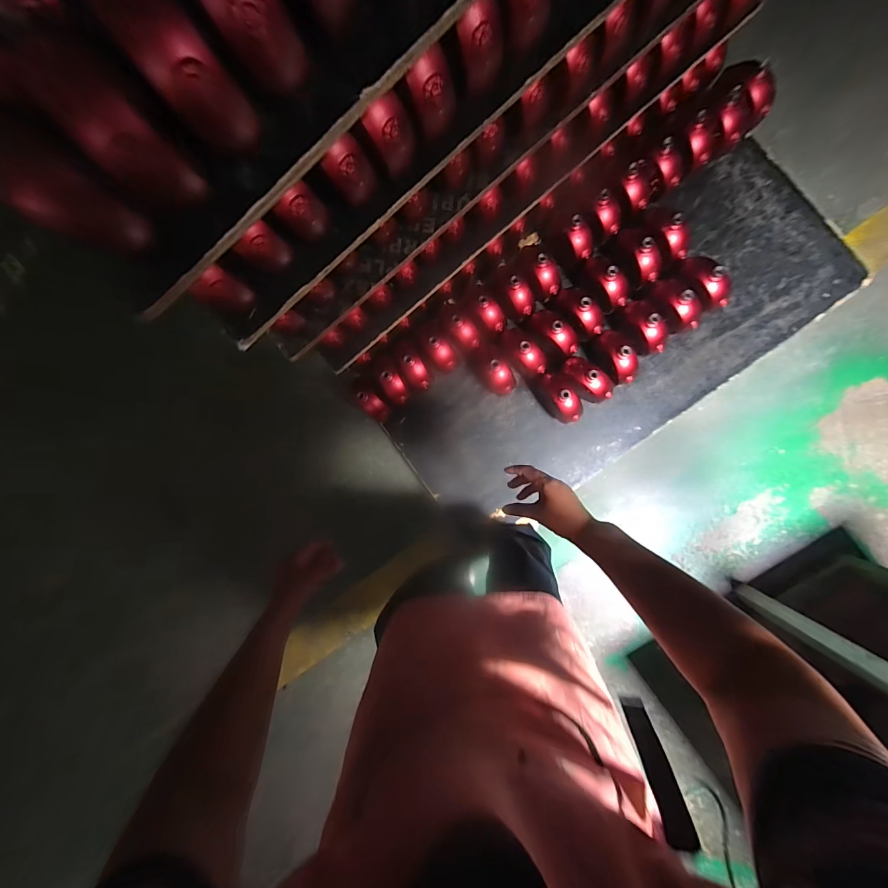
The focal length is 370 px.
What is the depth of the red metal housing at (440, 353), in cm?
98.3
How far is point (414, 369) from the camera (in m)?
0.97
